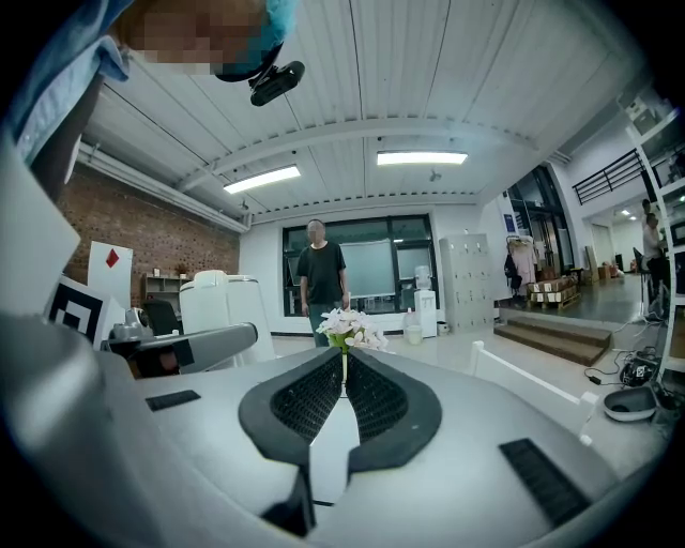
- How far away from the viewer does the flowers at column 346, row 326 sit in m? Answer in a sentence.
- In this image, the depth of the flowers at column 346, row 326 is roughly 0.46 m.
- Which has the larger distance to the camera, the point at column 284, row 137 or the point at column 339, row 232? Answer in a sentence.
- From the camera's viewpoint, the farther of the point at column 284, row 137 and the point at column 339, row 232 is the point at column 339, row 232.
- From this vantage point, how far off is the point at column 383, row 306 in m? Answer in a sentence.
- As far as I can tell, the point at column 383, row 306 is 3.43 m from the camera.
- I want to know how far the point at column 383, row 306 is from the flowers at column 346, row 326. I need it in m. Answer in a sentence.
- The point at column 383, row 306 and the flowers at column 346, row 326 are 3.16 m apart.
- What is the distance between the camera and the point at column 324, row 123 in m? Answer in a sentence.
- The estimated depth of the point at column 324, row 123 from the camera is 1.50 m.
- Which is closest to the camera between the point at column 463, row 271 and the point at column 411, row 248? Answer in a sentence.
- For the point at column 463, row 271 versus the point at column 411, row 248, closer to the camera is the point at column 463, row 271.
